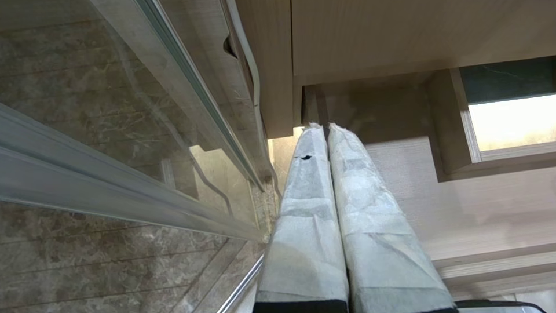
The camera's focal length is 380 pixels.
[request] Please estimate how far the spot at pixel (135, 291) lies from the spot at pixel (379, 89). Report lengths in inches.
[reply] roughly 28.7 inches
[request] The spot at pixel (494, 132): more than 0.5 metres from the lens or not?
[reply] Yes.
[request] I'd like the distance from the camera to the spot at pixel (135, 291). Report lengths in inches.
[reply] Roughly 35.9 inches from the viewpoint.
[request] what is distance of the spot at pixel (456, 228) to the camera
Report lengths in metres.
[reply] It's 0.715 metres away.
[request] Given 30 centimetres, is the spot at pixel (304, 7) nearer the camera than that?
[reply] No.
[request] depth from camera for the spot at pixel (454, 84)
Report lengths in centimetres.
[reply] The depth is 64.6 centimetres.
